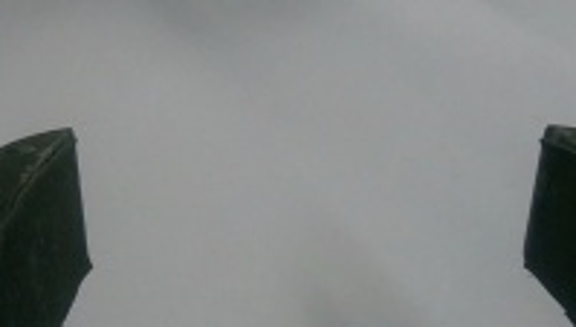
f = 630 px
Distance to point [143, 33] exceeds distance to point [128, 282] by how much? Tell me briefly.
The distance from the camera to point [143, 33] exceeds that to point [128, 282] by 3.3 inches.
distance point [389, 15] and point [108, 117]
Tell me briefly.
In the real scene, point [389, 15] and point [108, 117] are separated by 4.6 inches, point to point.
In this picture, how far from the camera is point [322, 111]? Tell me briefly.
Point [322, 111] appears at a camera distance of 8.8 inches.
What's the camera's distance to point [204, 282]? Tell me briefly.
Looking through the camera, point [204, 282] is about 7.3 inches away.
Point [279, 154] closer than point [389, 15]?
Yes.
